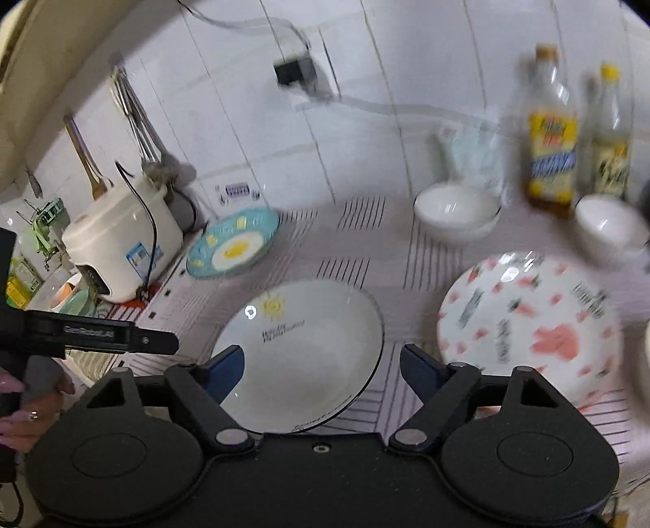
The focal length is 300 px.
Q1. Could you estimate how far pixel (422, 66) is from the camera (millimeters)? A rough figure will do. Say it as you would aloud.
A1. Three hundred twenty-nine millimetres.

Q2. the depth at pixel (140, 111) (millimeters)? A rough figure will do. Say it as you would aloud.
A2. Four hundred seventy-eight millimetres.

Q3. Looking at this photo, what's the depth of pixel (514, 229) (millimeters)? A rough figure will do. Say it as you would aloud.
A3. Three hundred sixty millimetres.

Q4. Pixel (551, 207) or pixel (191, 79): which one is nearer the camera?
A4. Pixel (551, 207).

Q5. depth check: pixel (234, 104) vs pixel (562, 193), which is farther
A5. Pixel (234, 104).

